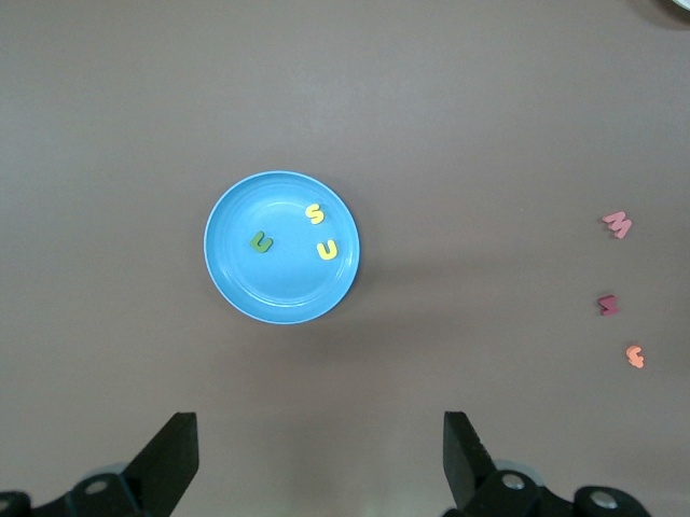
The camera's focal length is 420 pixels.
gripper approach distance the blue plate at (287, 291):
39.3 centimetres
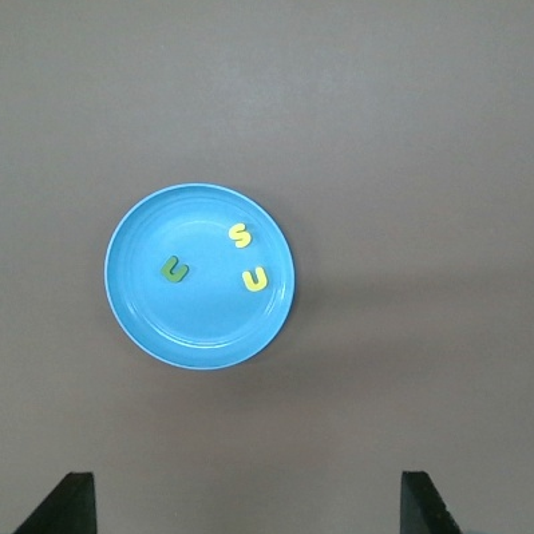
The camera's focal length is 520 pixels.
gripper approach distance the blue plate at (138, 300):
39.5 centimetres
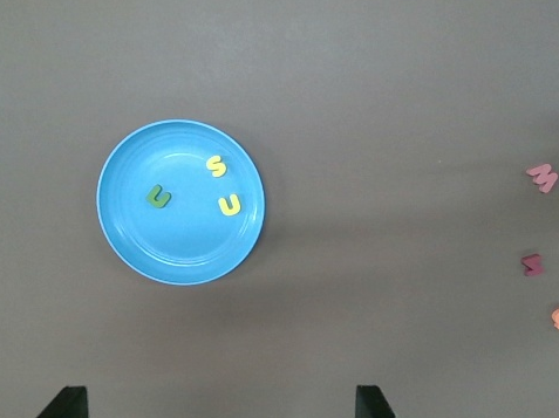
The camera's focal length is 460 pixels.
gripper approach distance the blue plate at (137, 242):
39.6 centimetres
